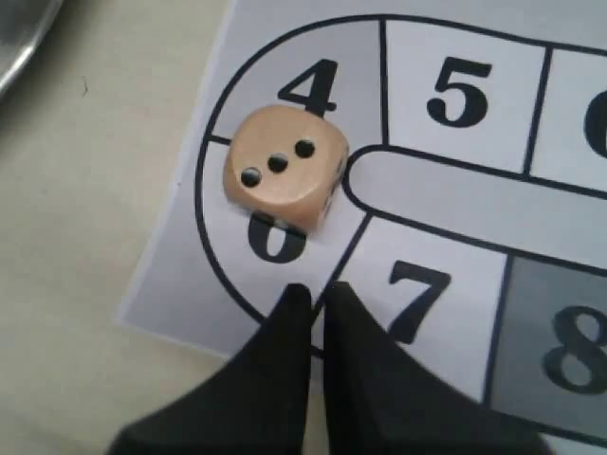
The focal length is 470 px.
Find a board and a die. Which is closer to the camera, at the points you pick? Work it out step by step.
Board: at (447, 203), depth: about 14.6 cm
Die: at (284, 175), depth: about 12.3 cm
Compare the depths: 12.3 < 14.6
Answer: die
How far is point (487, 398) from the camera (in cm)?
13.4
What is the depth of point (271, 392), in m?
0.067
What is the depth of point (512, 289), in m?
0.139
